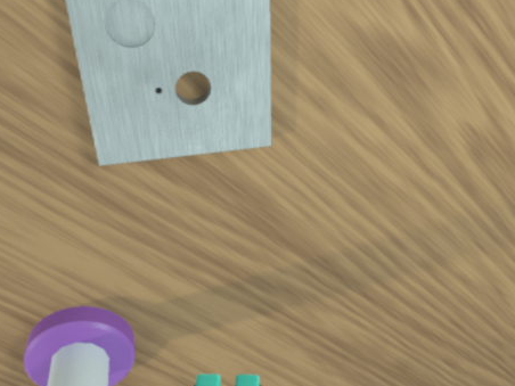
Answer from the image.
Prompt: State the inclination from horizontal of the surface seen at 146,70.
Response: 0 deg.

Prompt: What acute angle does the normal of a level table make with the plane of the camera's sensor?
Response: 56 deg.

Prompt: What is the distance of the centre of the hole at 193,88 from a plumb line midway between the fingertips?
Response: 3 cm.

